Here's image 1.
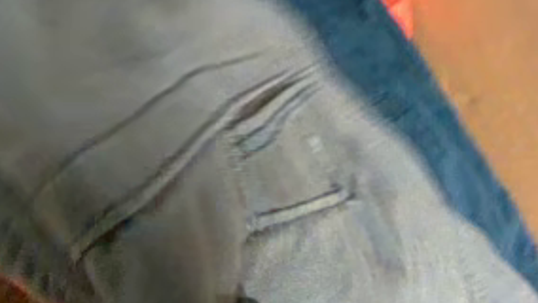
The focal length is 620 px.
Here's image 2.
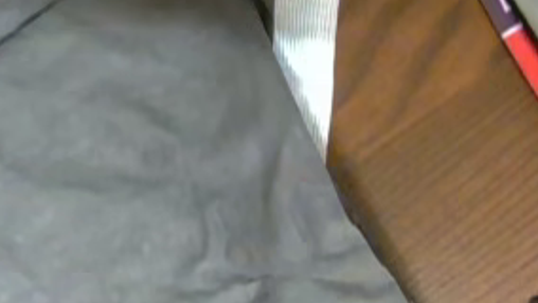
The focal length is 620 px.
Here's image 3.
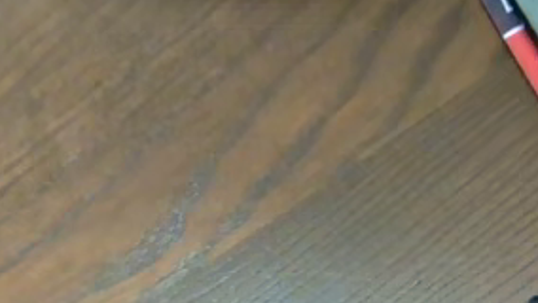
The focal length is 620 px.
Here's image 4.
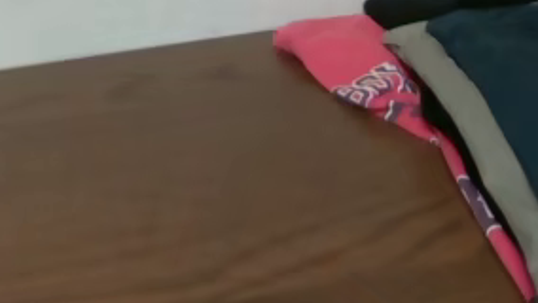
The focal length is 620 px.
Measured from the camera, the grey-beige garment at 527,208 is 32.7 centimeters away.
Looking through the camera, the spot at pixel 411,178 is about 40.8 centimeters away.
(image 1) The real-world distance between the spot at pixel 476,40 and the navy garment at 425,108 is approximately 10.8 centimeters.
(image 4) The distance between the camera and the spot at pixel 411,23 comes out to 54.4 centimeters.
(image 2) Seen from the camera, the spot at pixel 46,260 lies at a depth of 24.7 centimeters.
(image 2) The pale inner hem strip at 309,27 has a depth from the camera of 21.9 centimeters.
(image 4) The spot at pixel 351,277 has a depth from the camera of 33.9 centimeters.
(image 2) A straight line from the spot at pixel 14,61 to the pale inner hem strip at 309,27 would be 11.9 centimeters long.
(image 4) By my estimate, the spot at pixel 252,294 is 33.0 centimeters from the camera.
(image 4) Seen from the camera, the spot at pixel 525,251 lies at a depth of 31.7 centimeters.
